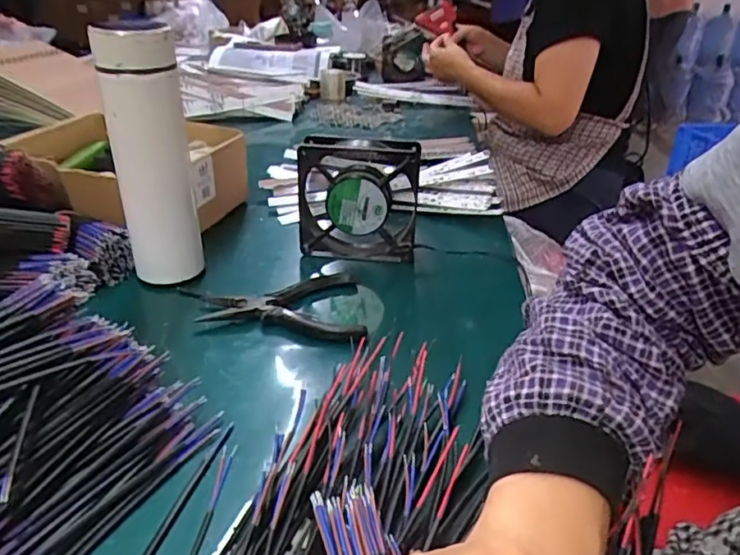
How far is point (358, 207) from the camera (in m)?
0.581
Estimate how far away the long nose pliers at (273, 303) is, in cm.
51.5
